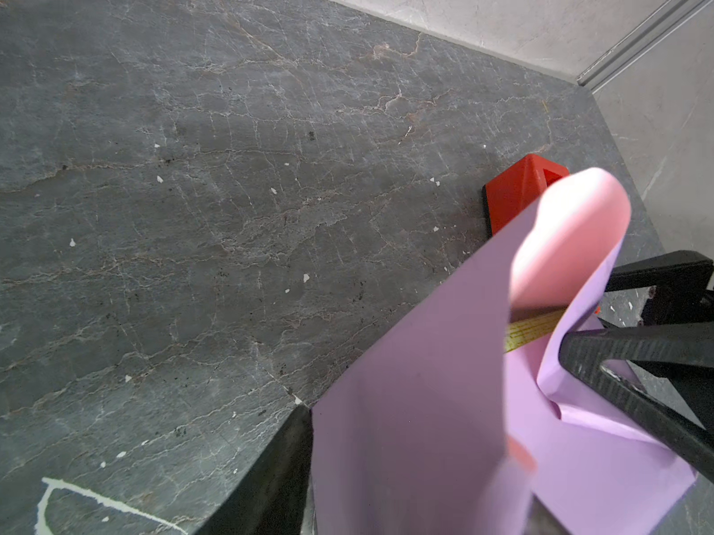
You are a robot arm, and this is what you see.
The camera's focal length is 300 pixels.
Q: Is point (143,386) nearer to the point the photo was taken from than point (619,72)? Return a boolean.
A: true
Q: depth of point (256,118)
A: 25.0 cm
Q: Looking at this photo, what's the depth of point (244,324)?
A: 20.4 cm
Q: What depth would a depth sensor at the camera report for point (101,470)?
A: 16.3 cm
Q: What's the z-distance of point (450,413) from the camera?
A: 7.5 cm
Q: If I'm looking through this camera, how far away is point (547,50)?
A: 48.6 cm
